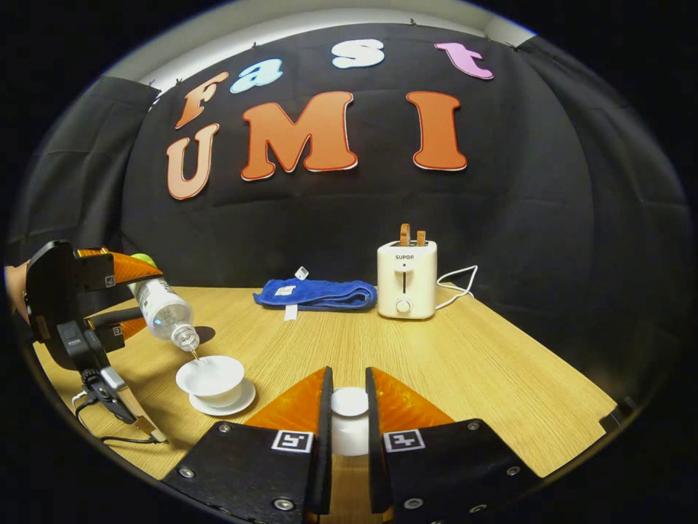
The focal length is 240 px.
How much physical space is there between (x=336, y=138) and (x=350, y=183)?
0.529ft

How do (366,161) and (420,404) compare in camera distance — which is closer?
(420,404)

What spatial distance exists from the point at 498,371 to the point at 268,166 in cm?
79.4

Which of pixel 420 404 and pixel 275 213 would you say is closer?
pixel 420 404

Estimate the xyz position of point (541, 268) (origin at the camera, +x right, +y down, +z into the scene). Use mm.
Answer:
(584, 18, 529)

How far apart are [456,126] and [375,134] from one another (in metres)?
0.236

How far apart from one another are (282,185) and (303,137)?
18.0 cm

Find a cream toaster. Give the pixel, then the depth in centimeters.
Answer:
(406, 279), 43.4 centimeters

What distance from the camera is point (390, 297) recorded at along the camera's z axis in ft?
1.506

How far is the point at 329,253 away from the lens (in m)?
0.693

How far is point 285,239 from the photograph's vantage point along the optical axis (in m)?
0.705

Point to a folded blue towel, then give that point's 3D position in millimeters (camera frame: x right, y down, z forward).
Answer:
(315, 294), at (-86, 93, 582)

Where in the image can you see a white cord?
[456,278]

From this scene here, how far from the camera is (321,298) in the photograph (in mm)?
560

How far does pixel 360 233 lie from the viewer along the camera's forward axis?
2.159 feet

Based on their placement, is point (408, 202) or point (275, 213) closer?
point (408, 202)

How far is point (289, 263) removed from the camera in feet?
2.387

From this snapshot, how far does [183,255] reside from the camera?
762 millimetres

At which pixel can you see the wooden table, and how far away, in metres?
(475,378), 0.232 metres

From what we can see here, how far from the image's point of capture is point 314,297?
1.882 feet

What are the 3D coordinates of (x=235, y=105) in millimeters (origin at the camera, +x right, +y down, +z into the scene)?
(-414, -659, 595)
